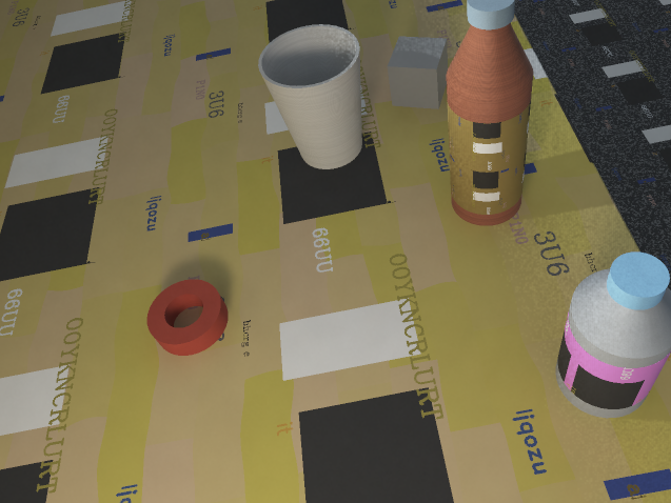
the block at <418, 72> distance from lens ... 23.4 inches
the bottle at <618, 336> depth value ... 13.4 inches
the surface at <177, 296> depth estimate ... 20.2 inches
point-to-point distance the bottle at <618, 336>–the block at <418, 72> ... 13.6 inches
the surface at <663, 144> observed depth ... 63.2 inches
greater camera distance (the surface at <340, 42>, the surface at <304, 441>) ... the surface at <340, 42>
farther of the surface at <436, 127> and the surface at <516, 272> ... the surface at <436, 127>
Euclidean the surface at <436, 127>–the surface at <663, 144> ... 50.0 inches
